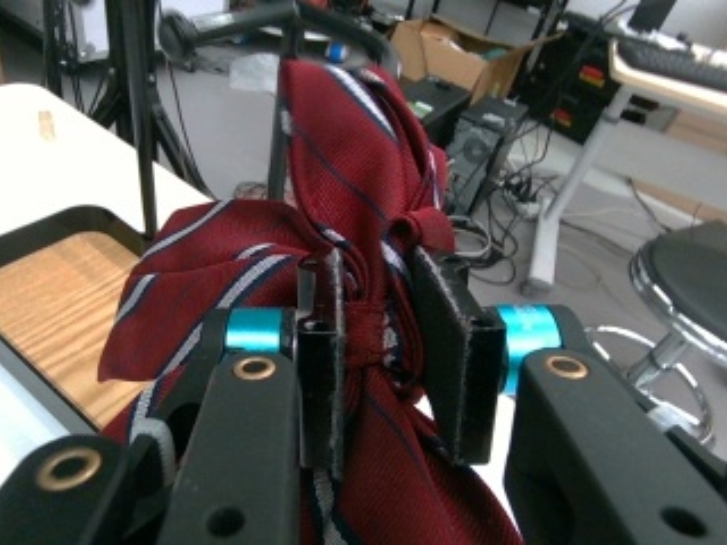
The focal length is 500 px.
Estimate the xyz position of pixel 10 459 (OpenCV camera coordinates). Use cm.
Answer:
(-15.6, 8.3, 20.6)

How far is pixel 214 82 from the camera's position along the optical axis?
2104mm

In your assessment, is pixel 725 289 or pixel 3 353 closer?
pixel 3 353

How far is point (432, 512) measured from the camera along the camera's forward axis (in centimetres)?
8.5

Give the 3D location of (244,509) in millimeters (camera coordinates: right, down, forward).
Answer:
(-11, 23, 46)

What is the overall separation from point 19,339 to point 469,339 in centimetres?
25.4

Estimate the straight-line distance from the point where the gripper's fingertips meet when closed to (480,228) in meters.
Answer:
1.591

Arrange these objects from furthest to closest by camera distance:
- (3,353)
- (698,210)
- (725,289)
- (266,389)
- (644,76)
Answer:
(698,210), (644,76), (725,289), (3,353), (266,389)

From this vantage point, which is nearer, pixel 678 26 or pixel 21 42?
pixel 21 42

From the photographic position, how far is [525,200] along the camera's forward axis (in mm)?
1881

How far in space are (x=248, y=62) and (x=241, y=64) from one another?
46 millimetres

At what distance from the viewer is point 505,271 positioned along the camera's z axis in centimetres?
156.2

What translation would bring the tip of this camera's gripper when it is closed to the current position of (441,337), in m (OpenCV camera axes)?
(0.013, 0.005, -0.024)

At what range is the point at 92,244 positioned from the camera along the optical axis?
0.984 feet

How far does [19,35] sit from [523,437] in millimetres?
2522

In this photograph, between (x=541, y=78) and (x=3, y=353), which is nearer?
(x=3, y=353)

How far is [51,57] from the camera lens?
95.6 cm

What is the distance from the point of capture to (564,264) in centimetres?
166.3

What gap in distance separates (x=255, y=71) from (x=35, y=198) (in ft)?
7.137

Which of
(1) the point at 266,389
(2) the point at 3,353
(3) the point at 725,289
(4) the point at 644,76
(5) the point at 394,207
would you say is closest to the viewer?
(1) the point at 266,389

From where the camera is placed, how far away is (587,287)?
1596mm

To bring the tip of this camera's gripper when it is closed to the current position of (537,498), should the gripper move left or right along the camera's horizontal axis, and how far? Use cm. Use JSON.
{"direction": "right", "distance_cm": 2.4}

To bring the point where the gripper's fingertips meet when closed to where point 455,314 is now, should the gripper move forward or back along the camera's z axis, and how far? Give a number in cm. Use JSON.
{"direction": "back", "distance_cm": 3.0}

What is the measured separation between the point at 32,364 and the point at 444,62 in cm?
236.4

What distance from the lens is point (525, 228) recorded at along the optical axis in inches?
70.24

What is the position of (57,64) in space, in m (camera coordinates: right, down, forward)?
(-0.631, -0.430, 0.968)

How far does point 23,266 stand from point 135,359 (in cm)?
19.5
